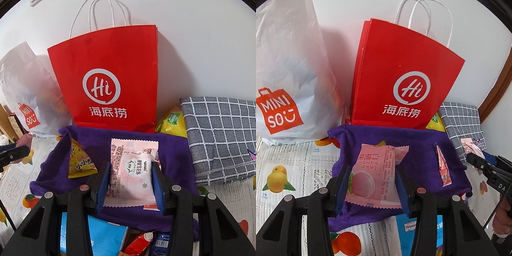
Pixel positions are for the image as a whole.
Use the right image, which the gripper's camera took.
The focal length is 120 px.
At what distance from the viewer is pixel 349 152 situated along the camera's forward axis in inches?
9.87

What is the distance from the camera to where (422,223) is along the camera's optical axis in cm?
4.6

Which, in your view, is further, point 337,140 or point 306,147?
point 337,140

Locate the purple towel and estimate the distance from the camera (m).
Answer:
(421, 146), 0.340 m

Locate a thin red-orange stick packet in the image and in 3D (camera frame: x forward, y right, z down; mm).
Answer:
(443, 169), at (286, 163, 108)

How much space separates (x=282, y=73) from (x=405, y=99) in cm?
23.8

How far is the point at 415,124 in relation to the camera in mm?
329

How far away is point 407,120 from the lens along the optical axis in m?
0.31

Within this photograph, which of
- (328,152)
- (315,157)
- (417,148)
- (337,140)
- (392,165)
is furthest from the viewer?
(417,148)

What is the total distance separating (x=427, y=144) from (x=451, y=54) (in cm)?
25.8

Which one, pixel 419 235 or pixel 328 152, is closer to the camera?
pixel 419 235

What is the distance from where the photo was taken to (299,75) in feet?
0.42

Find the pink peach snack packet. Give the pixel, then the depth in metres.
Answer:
(374, 177), 0.101 metres

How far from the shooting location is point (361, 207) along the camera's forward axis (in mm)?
176

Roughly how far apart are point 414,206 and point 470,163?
0.17 m

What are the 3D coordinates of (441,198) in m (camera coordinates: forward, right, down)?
(0.070, 0.044, 0.050)

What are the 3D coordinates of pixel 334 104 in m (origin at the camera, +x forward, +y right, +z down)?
(0.228, -0.100, -0.050)

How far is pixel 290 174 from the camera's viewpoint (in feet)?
0.60

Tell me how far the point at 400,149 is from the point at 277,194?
24.7 cm

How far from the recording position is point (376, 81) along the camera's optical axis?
8.39 inches

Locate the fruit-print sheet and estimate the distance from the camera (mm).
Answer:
[281, 158], 195 mm
